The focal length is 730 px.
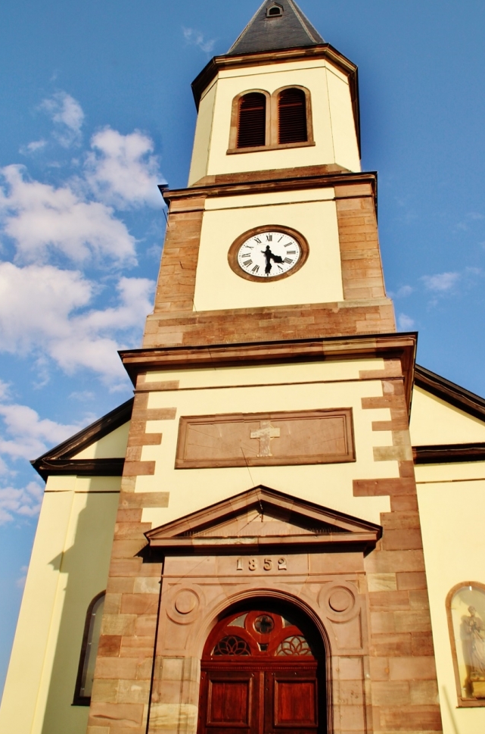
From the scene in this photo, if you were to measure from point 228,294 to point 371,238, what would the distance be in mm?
2851

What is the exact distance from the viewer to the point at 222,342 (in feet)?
40.6

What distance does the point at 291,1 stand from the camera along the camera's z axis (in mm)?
23076

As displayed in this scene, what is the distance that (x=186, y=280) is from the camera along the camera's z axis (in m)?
13.7

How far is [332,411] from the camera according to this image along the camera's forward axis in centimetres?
1107

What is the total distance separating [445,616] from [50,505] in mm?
7164

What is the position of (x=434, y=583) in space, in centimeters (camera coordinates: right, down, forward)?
(309, 347, 1183)

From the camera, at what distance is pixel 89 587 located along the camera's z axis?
12460mm

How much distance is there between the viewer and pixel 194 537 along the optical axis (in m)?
10.00

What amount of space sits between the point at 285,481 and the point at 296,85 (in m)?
10.6

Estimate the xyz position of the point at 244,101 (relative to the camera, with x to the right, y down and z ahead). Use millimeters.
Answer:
(54, -6326, 17301)

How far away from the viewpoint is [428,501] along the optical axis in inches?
500

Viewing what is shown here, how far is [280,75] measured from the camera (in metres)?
17.5

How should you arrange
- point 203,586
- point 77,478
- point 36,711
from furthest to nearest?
1. point 77,478
2. point 36,711
3. point 203,586

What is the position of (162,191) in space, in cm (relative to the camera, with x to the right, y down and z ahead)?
(-170, -373, 1545)

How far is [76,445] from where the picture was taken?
14.3 m

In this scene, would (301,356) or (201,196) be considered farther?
(201,196)

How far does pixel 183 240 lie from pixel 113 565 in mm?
6766

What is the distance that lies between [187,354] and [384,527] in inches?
169

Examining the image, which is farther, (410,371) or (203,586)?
(410,371)

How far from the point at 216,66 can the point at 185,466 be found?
11473 millimetres

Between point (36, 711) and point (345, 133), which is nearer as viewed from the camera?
point (36, 711)

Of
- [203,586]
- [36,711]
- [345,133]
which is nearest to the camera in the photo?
[203,586]
